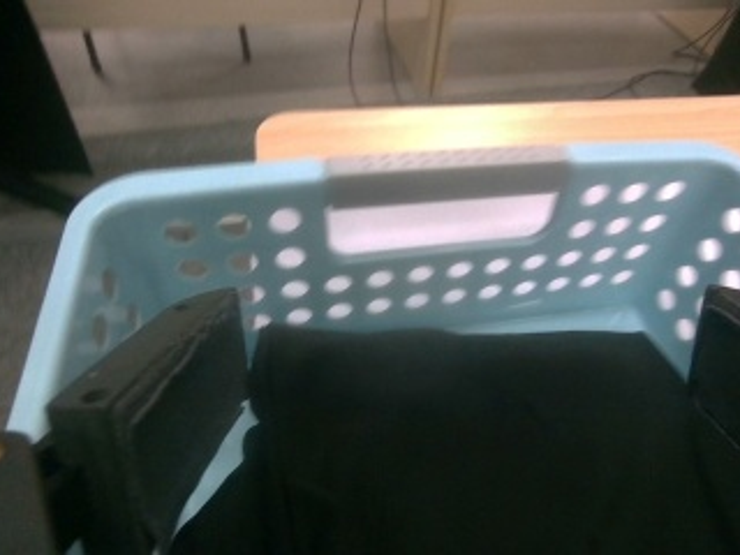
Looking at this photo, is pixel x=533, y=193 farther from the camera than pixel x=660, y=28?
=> No
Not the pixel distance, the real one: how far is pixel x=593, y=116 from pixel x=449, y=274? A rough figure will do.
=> 25 centimetres
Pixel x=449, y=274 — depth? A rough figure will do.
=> 19 centimetres
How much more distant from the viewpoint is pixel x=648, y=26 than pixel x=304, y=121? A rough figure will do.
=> 151 centimetres
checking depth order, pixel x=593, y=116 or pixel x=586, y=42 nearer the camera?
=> Pixel x=593, y=116
